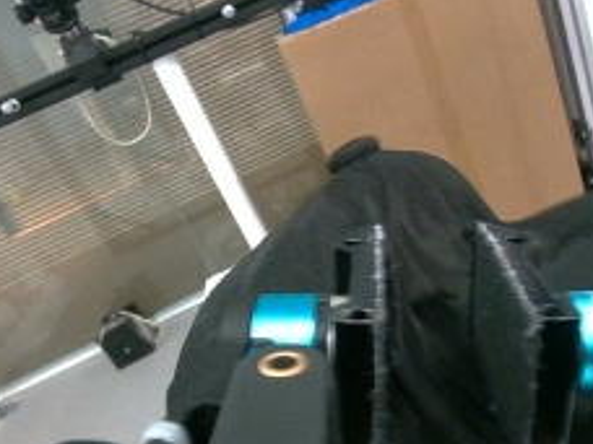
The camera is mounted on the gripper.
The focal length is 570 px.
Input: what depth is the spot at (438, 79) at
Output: 163.1 cm
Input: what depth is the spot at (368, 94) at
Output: 163.5 cm
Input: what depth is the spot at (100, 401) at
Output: 231.4 cm
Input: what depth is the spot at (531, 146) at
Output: 171.1 cm
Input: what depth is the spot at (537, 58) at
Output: 163.8 cm
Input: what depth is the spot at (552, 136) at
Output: 170.5 cm
